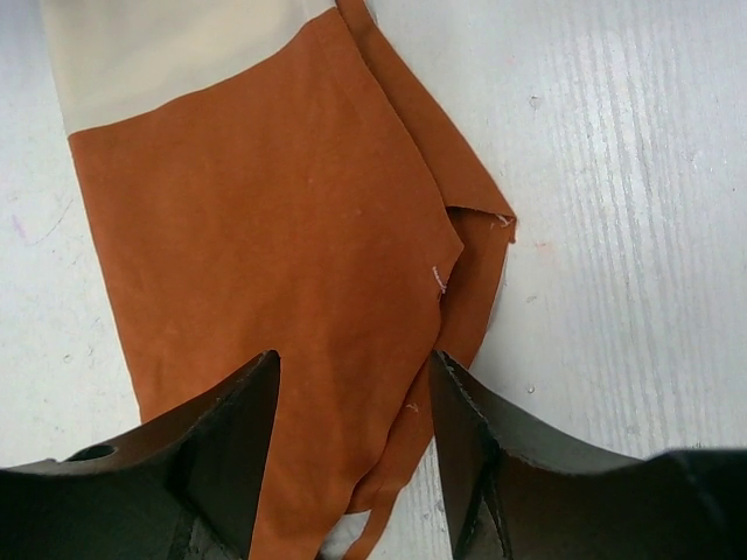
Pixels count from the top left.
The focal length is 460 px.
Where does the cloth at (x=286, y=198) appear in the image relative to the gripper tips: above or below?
The cloth at (x=286, y=198) appears above the gripper tips in the image.
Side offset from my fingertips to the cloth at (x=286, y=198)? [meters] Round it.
The horizontal offset in the image from the tool tip to the cloth at (x=286, y=198) is 0.03 meters left.
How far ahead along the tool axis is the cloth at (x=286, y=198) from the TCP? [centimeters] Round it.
Projected onto the approach axis, the distance from the fingertips to the cloth at (x=286, y=198) comes to 6 centimeters.
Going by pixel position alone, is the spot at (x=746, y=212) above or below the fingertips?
In the 2D image, the spot at (x=746, y=212) is above the fingertips.
